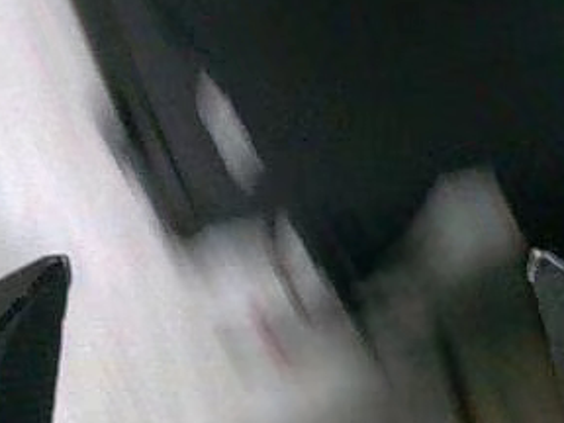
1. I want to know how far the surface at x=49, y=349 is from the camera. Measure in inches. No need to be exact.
4 inches
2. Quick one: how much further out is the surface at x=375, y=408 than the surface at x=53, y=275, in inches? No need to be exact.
27 inches
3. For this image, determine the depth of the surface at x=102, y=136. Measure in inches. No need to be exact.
30 inches
